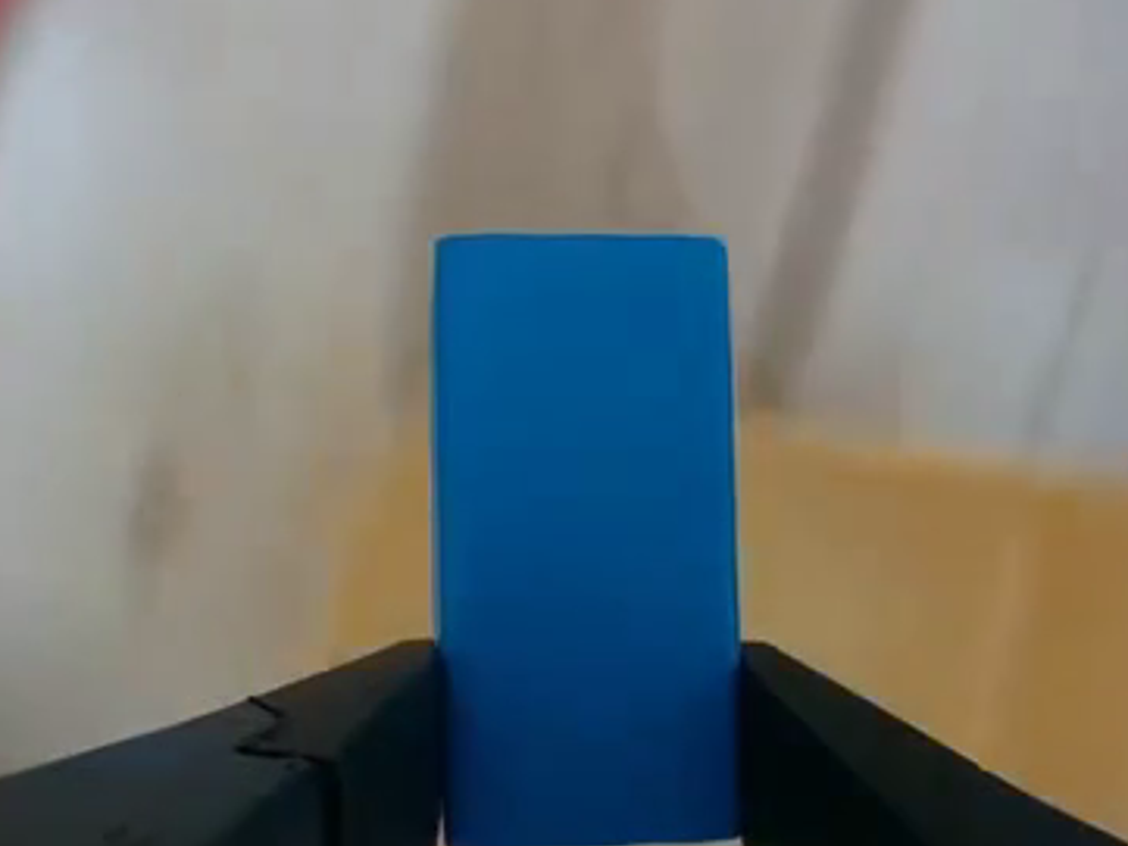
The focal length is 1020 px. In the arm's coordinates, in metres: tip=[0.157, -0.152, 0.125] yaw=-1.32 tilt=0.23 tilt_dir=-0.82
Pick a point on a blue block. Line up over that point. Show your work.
Blue block: pixel (579, 510)
Going straight down, the gripper lands at: (581, 696)
Gap right in the image ≈ -0.001 m
Gap up in the image ≈ 0.021 m
Image right, in the arm's axes = (cos(yaw), sin(yaw)) = (cos(-1.32), sin(-1.32)) = (0.248, -0.969)
Image up, in the arm's axes = (-sin(yaw), cos(yaw)) = (0.969, 0.248)
Move = gap right × image right + gap up × image up = -0.001 × (0.248, -0.969) + 0.021 × (0.969, 0.248) = (0.020, 0.006) m
New position = tip + move = (0.157, -0.152) + (0.020, 0.006) = (0.177, -0.146) m
Distance to move = √(0.020² + 0.006²) = 0.021 m
Lined up to begin with (within 0.02 m)? 0.021 ≥ 0.02, so no
